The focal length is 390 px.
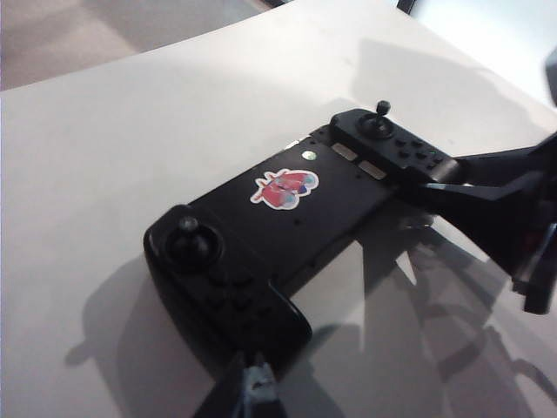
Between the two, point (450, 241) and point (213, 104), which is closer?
point (450, 241)

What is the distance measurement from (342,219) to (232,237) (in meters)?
0.076

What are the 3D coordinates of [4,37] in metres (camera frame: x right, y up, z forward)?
(-1.014, 0.622, 1.418)

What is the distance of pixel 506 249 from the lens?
24.0 cm

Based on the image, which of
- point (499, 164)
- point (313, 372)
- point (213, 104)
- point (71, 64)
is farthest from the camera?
point (71, 64)

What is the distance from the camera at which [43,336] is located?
0.676 feet

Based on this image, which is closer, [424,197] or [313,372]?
[313,372]

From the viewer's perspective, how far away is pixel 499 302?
0.919 ft

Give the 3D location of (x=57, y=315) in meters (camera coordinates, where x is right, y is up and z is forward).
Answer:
(-0.123, -0.057, 0.213)

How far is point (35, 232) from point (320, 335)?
18.3 centimetres

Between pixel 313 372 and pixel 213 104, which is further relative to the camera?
pixel 213 104

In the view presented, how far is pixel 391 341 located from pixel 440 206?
0.315 feet

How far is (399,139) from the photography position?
11.70 inches

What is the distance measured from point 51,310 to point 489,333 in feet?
0.877

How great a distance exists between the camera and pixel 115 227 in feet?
0.828

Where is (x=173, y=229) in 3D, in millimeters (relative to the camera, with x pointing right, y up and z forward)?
(-61, -11, 215)

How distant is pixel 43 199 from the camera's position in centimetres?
25.4

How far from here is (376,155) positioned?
0.950 ft

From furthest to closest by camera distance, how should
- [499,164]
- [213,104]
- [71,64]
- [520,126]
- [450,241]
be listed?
1. [71,64]
2. [520,126]
3. [213,104]
4. [450,241]
5. [499,164]

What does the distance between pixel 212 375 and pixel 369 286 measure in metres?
0.116

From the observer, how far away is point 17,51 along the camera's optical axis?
1387 millimetres

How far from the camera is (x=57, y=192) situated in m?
0.259

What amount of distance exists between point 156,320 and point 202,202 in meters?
0.073
